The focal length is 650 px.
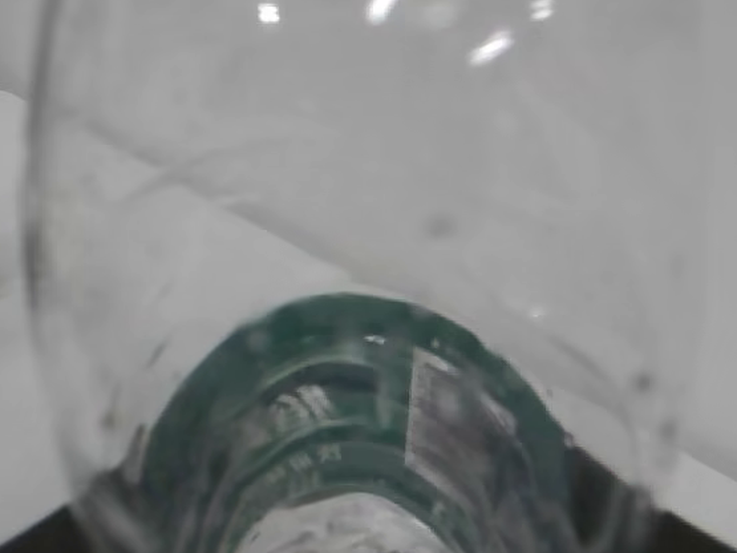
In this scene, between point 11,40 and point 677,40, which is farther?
point 11,40

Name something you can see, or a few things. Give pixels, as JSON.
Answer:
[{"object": "clear wall", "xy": [364, 242]}]

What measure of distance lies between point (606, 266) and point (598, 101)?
0.335 feet

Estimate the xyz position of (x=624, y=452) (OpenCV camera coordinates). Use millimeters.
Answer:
(157, 108, 406)

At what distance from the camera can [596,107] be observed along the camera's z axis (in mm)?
373

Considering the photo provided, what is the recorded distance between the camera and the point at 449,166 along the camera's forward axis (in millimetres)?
440

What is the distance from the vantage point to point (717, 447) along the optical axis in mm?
415

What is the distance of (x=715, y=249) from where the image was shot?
14.45 inches

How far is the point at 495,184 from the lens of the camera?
0.430 m

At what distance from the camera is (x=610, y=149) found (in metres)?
0.379

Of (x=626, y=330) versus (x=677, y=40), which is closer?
(x=677, y=40)

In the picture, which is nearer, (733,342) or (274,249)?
(733,342)

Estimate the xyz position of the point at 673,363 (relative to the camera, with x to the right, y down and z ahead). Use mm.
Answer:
(190, 54, 413)

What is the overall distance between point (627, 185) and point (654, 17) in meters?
0.092

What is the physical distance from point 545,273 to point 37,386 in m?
0.324

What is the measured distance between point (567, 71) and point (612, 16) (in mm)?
37

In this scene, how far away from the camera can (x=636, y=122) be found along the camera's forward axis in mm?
363

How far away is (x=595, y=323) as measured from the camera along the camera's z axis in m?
0.421
